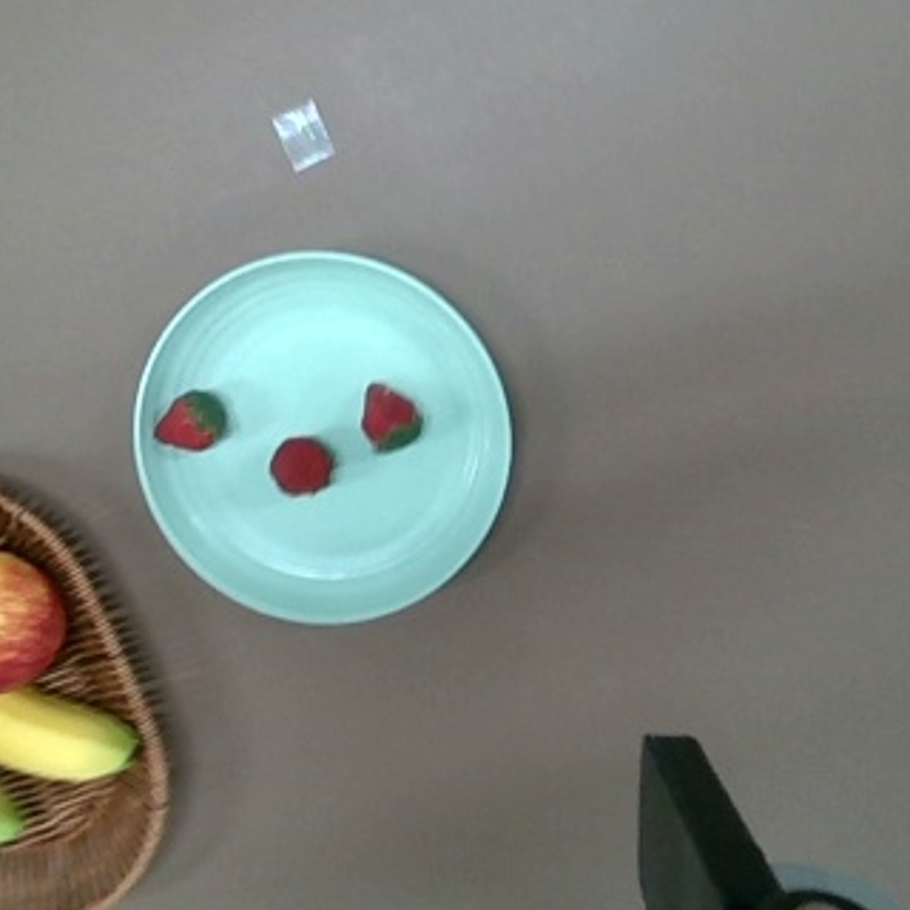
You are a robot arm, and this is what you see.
### Is the gripper lined up with the red strawberry at (393, 422) to within 40 mm? True or false?
true

### How far are the pincers' tips from the small pale scrap at (300, 129) (millimeters)? No need to be exact. Number only.
448

### If you want to line up with the pale mint-green plate at (294, 331), is it a left or a right move?
left

### How far forward along the tool axis does the pale mint-green plate at (294, 331) sit relative to the gripper's fingertips (millimeters)? No need to be exact. Number only.
427

### How much further along its pointing direction must the tool tip go to reach the level of the red strawberry at (393, 422) (millimeters)? No need to be exact. Number only.
400

